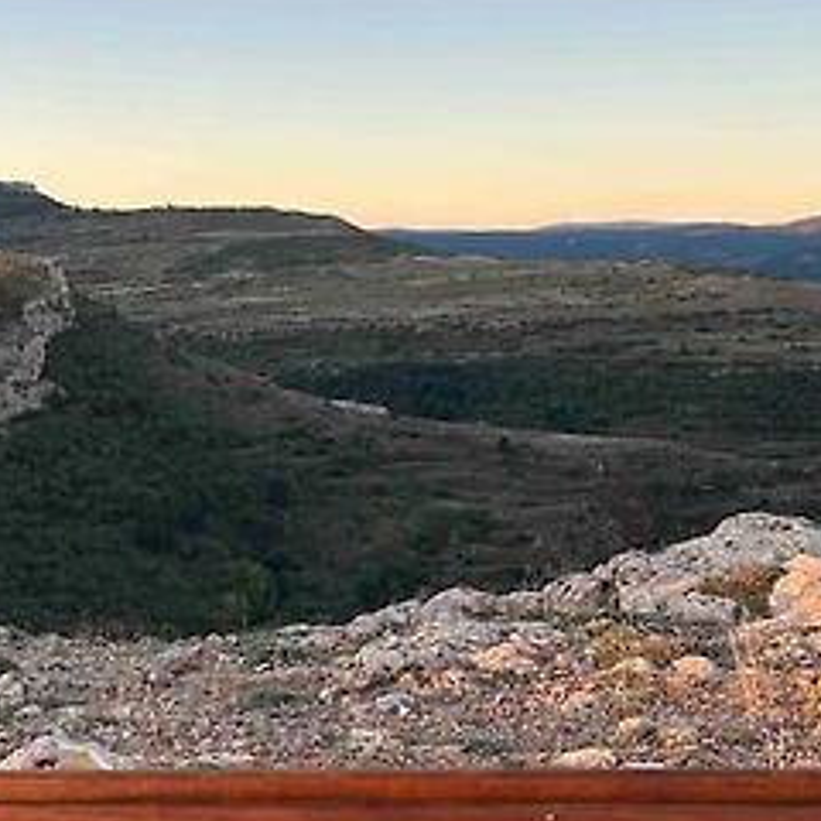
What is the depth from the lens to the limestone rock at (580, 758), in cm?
864.1
